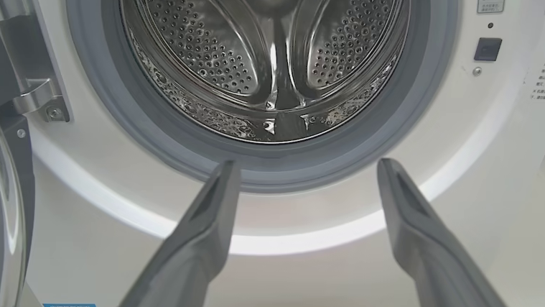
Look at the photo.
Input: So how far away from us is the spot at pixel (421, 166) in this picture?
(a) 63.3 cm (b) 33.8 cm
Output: b
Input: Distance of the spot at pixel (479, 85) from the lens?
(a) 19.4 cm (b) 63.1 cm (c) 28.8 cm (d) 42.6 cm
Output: c
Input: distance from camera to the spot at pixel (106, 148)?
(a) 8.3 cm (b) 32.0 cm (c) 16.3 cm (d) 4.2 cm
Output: b
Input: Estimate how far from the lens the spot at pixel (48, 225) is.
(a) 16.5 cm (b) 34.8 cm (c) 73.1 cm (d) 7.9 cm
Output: b
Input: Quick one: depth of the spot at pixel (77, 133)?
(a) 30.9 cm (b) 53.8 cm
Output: a
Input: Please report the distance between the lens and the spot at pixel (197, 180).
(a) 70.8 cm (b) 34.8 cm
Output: b
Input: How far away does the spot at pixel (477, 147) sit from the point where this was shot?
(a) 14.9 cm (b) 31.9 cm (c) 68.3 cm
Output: b
